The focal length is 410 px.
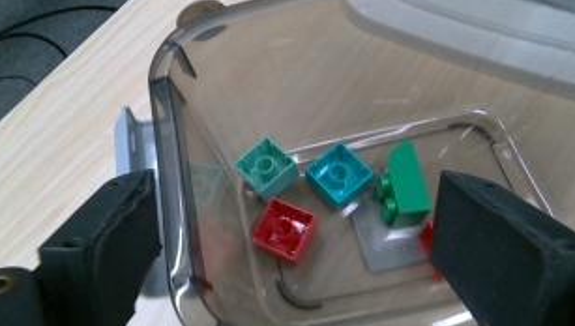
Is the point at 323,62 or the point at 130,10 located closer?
the point at 323,62

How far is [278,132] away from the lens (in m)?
0.289

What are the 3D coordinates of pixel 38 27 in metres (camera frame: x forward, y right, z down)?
(1.307, -0.830, -0.453)

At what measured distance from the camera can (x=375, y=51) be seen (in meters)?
0.245

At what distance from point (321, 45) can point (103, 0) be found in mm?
1367

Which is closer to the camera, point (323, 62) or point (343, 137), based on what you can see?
point (323, 62)

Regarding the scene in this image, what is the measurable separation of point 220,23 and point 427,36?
4.86 inches

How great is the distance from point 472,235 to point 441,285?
0.188m

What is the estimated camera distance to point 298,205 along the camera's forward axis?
0.289 metres

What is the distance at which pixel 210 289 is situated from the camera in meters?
0.153

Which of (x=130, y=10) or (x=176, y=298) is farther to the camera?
(x=130, y=10)

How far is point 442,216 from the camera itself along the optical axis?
0.332ft

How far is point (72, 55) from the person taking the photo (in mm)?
376

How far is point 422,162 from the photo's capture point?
0.299m

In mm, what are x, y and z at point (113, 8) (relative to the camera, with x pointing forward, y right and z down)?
(1318, -576, -510)

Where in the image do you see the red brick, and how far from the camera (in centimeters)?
(285, 229), 26.5 centimeters

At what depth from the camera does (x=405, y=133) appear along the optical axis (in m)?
0.306

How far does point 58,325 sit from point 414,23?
22.6cm
